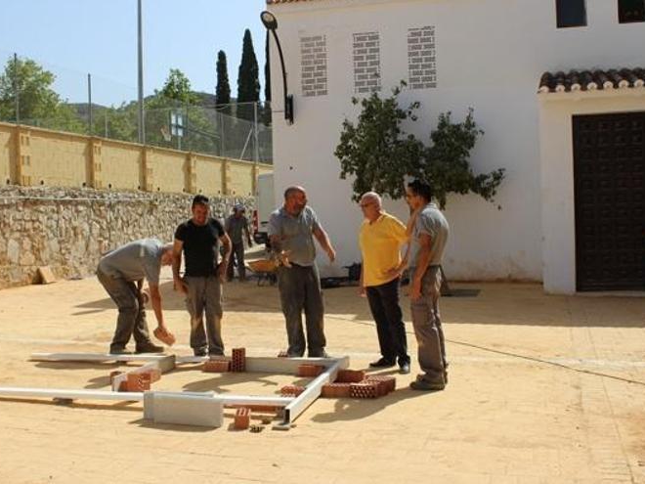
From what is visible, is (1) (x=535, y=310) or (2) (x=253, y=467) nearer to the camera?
(2) (x=253, y=467)

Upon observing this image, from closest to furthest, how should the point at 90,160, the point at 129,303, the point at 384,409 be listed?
the point at 384,409, the point at 129,303, the point at 90,160

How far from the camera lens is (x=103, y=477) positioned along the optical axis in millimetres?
4713

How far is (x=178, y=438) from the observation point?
5.57 meters

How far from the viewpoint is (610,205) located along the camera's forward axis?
549 inches

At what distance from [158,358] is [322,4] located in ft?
34.5

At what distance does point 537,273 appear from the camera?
51.5 ft

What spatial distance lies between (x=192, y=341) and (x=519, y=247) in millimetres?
8988

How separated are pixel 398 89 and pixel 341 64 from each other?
140 cm

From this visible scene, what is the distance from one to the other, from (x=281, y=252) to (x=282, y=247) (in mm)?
79

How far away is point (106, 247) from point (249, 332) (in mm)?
11688

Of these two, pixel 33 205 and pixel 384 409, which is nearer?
pixel 384 409

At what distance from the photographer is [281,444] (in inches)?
212

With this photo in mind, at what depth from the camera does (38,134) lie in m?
18.8

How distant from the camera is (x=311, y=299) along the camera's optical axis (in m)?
8.16

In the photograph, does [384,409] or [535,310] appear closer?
[384,409]

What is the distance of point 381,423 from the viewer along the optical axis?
5885 mm

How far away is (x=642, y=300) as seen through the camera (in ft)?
43.1

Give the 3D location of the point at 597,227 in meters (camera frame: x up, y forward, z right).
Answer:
(0.25, 13.95, 4.72)

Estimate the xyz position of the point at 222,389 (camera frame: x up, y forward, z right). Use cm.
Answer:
(-129, 705, -88)

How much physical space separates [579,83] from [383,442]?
10.1 m

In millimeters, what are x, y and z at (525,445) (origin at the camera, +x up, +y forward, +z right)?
(-1325, 5286, 1321)

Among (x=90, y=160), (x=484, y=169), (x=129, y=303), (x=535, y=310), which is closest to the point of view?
(x=129, y=303)
